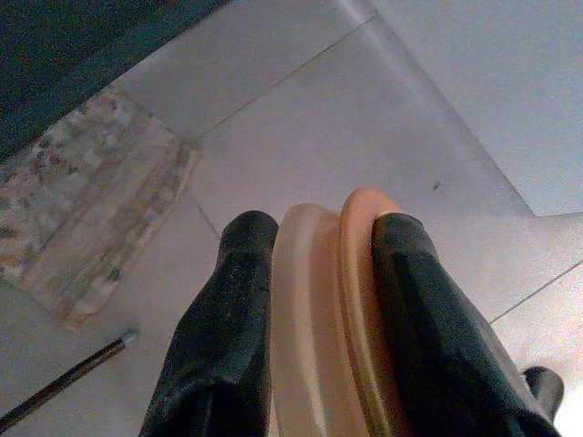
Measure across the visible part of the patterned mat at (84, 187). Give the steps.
Physical size ~ 41.6 cm
Opposite edges: (16, 285), (141, 109)
Apparent size = sqrt((141 - 16)**2 + (285 - 109)**2) = 216 px
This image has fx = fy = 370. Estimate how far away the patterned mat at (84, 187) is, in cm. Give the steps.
Distance = focal length * physical size / apparent size = 370 * 41.6 / 216 = 71.3 cm
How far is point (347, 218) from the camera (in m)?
0.093
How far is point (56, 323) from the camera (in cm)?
70.6
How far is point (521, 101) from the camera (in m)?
0.510
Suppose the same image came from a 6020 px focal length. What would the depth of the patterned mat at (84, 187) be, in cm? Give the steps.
Distance = focal length * physical size / apparent size = 6020 * 41.6 / 216 = 1159.4 cm
